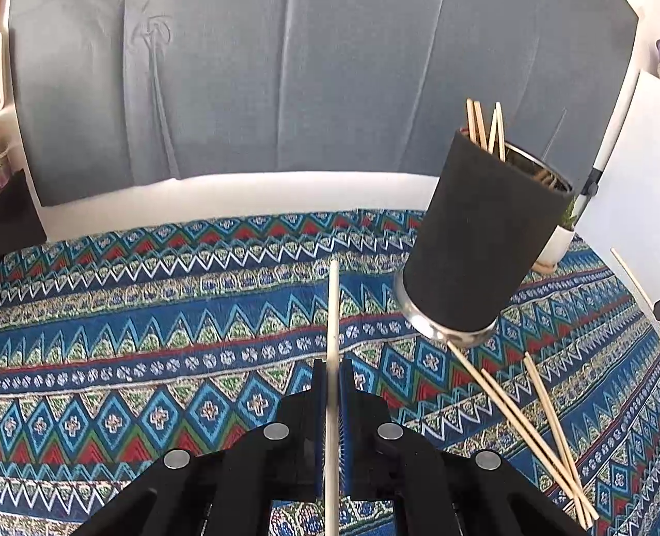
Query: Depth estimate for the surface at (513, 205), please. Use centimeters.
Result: 18.5 cm
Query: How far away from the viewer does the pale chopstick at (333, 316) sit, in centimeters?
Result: 14.9 cm
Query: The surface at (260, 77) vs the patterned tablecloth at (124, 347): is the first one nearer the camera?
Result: no
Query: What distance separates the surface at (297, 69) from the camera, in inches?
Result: 13.7 in
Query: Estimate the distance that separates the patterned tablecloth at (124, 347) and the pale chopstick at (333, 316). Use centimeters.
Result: 18.5 cm
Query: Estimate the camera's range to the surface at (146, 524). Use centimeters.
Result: 4.0 cm
